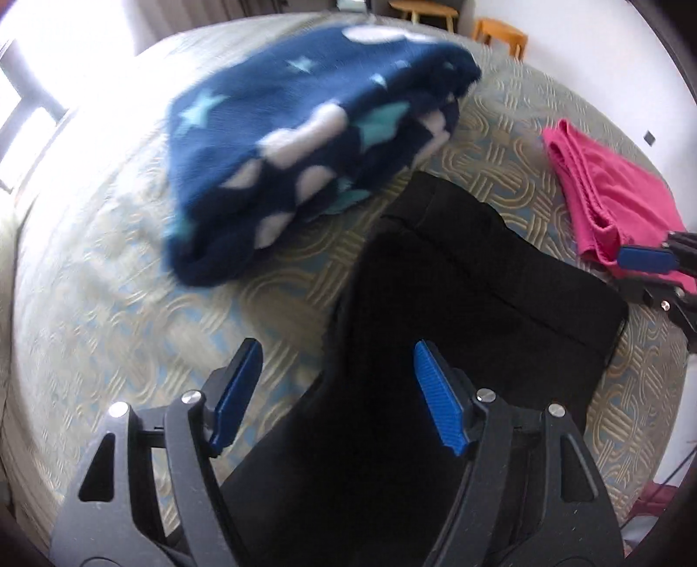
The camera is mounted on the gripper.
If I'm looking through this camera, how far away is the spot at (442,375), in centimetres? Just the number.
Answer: 8.6
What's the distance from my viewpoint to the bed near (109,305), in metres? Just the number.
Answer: 0.178
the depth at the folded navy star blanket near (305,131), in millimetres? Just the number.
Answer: 126
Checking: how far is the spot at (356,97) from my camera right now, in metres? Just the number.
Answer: 0.132
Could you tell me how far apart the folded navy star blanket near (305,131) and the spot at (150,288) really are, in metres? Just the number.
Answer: 0.166
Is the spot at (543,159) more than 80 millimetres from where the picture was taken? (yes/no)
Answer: Yes
